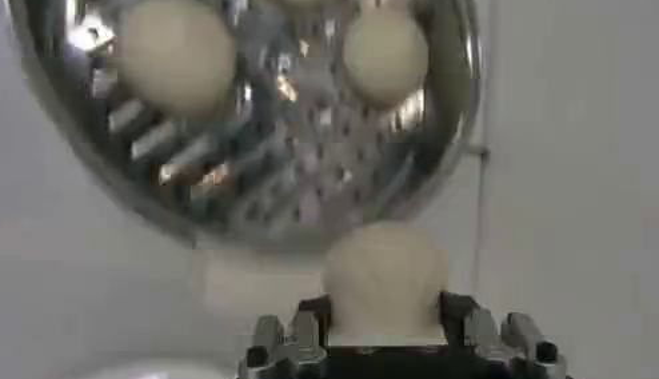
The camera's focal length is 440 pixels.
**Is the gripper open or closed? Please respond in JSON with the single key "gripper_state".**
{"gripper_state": "open"}

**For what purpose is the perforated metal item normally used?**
Steaming or draining food

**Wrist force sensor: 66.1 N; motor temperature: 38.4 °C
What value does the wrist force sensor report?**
66.1 N

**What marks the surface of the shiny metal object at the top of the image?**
Many small holes

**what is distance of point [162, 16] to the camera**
0.281 meters

